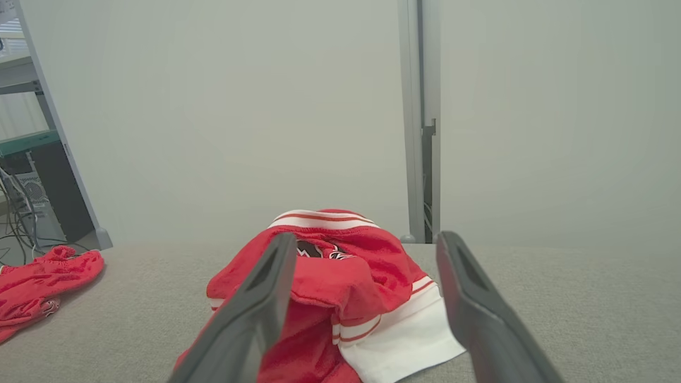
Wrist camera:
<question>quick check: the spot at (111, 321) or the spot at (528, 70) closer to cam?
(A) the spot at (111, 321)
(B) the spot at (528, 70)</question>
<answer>(A)</answer>
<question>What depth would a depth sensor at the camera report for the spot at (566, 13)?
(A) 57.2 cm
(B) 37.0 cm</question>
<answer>(A)</answer>
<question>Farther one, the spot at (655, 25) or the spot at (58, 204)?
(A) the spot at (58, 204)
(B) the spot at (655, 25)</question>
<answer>(A)</answer>
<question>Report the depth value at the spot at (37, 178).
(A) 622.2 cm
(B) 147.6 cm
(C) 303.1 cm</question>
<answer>(B)</answer>
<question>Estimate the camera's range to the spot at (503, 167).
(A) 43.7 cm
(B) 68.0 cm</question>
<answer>(B)</answer>
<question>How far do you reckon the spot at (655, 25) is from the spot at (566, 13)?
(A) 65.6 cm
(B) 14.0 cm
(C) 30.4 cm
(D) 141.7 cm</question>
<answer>(B)</answer>
